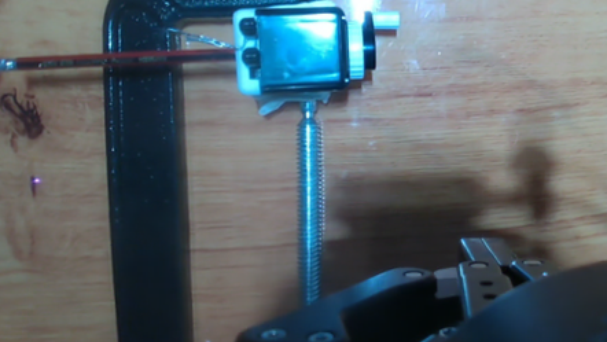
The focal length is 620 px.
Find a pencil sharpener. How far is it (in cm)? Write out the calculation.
Location: (305, 50)
Edges: (237, 51), (374, 43)
Size in pixels = sqrt((374 - 237)^2 + (51 - 43)^2) = 137 px
Physical size: about 7.8 cm
Distance from the camera = focal length * physical size / size in pixels = 620 * 7.8 / 137 = 35.3 cm
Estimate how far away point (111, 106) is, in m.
0.40
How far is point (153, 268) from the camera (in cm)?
40.2
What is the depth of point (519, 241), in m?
0.41
